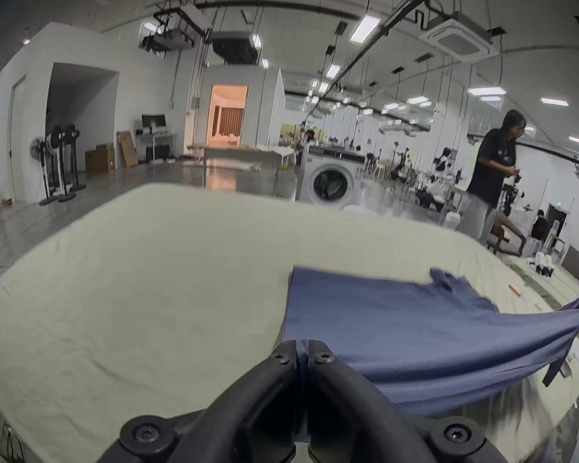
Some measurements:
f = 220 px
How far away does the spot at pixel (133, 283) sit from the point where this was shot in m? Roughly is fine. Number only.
0.39
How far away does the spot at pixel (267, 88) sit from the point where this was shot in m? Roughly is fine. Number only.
5.91
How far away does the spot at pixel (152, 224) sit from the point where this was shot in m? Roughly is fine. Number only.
0.65
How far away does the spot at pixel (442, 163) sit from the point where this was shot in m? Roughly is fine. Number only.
4.15
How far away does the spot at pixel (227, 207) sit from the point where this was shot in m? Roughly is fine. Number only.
0.88
